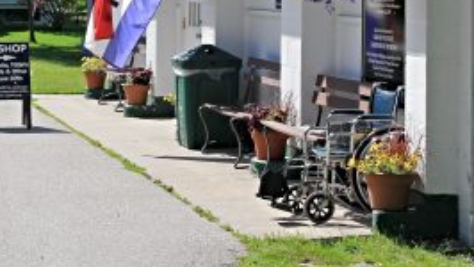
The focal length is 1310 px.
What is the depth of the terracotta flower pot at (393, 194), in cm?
968.8
